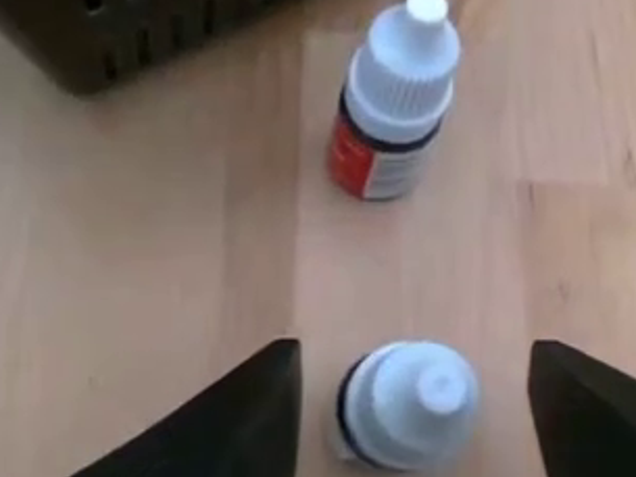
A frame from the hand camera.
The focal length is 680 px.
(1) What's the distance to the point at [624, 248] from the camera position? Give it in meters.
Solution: 0.140 meters or so.
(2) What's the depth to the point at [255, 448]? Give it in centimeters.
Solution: Somewhere near 7.7 centimeters.
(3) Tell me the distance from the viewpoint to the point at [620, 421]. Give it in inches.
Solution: Maybe 2.9 inches.
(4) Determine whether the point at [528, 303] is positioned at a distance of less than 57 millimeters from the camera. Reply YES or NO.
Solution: NO
